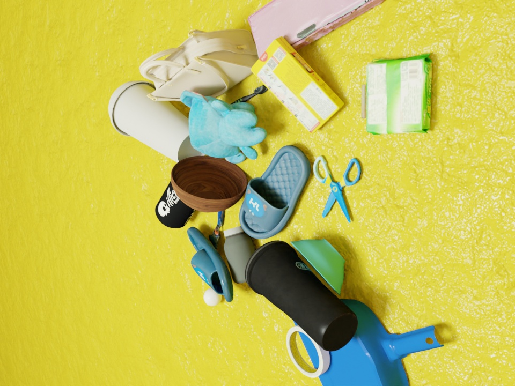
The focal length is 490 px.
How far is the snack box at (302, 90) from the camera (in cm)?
80.8
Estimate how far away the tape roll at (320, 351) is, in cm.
87.2
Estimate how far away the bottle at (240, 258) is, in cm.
98.4
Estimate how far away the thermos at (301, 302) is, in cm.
82.8
